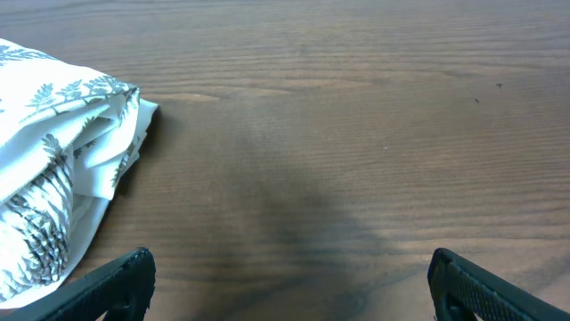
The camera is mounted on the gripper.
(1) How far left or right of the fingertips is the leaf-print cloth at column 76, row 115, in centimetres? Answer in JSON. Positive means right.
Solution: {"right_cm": -11.7}
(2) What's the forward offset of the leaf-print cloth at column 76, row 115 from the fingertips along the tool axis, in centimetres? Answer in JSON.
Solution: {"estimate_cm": 8.4}
